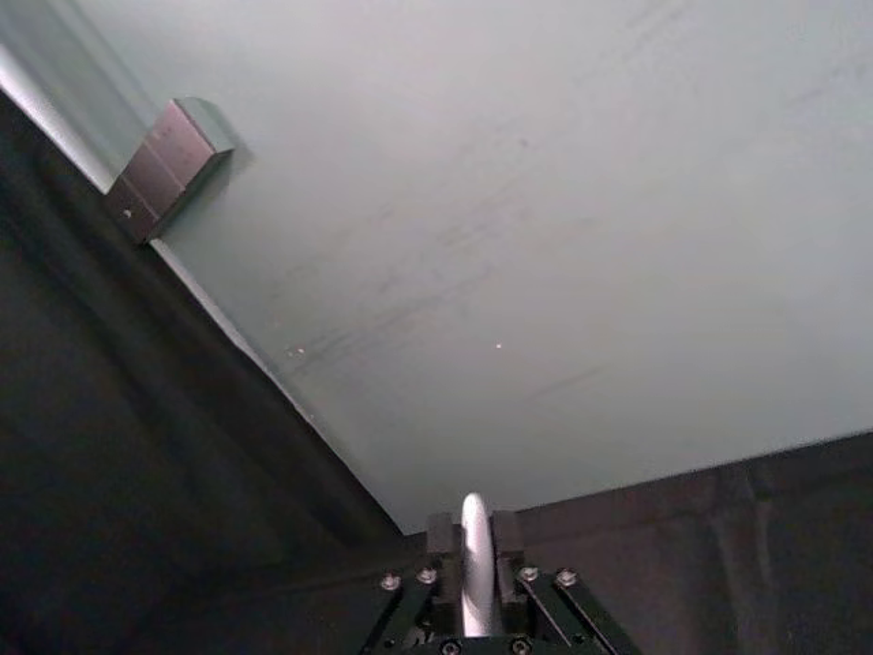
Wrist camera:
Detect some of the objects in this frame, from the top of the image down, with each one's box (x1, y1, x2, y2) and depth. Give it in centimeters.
- black curtain: [0, 97, 397, 654]; 85.3 cm
- brown metal block: [105, 98, 232, 243]; 73.6 cm

